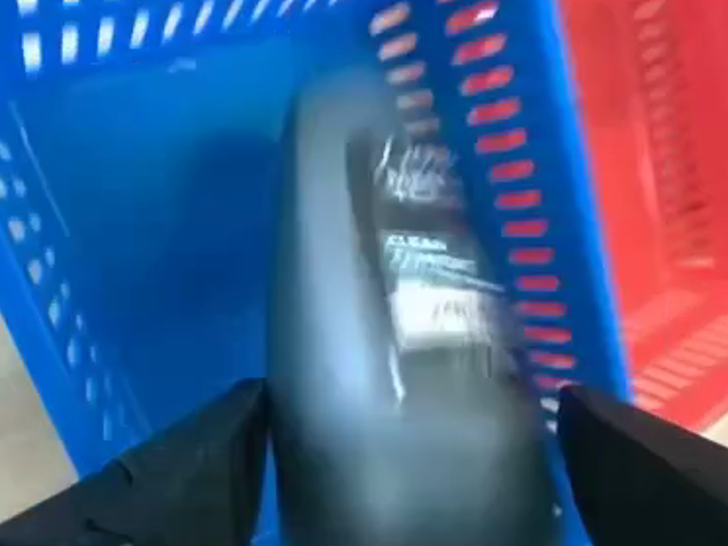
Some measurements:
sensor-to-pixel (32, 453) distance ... 14 centimeters
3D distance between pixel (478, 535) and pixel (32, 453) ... 10 centimeters
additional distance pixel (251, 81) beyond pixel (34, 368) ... 7 centimeters
